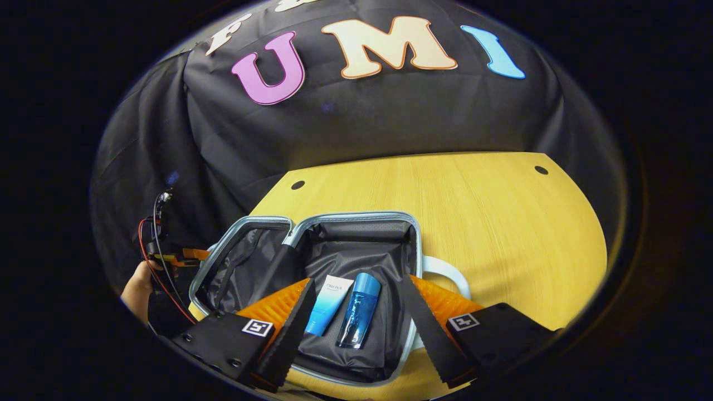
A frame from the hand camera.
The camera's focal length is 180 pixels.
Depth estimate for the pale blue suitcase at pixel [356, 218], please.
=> about 33.5 centimetres
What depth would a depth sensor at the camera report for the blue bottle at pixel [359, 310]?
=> about 23.5 centimetres
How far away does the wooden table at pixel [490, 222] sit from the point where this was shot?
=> about 31.6 centimetres
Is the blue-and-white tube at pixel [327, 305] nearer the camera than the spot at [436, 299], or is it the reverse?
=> the spot at [436, 299]
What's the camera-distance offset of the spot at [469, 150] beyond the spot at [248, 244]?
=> about 16.5 centimetres
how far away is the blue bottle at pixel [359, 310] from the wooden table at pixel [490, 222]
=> about 33.8 centimetres
